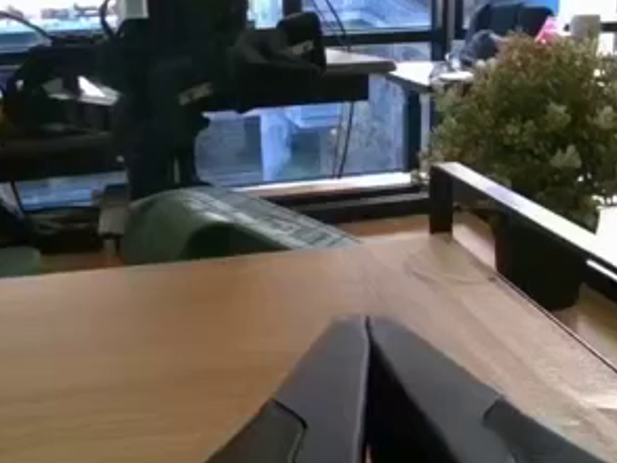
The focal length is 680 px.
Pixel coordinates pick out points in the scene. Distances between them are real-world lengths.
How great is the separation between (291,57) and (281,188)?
257 millimetres

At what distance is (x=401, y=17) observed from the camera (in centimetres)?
354.0

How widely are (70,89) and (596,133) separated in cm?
61.0

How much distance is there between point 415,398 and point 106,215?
0.67 meters

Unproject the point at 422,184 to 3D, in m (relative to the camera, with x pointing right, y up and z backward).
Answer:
(0.146, 0.061, -0.883)

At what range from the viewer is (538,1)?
3598 millimetres

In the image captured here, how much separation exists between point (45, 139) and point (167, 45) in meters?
0.26

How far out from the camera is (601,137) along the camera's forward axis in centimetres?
48.7

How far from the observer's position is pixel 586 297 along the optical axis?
0.57 meters

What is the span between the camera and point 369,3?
349.1cm

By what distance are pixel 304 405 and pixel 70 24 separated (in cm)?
329.7

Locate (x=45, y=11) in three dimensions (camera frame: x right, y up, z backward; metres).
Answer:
(-1.175, 0.983, -3.021)

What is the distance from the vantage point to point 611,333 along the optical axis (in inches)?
20.37

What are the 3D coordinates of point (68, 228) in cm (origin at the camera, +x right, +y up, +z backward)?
(-24.6, 0.3, -69.7)

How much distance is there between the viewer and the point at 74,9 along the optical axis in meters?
3.04

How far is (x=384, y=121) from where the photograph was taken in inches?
125.62

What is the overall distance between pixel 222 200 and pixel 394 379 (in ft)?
1.62

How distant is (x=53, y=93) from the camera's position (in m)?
0.83
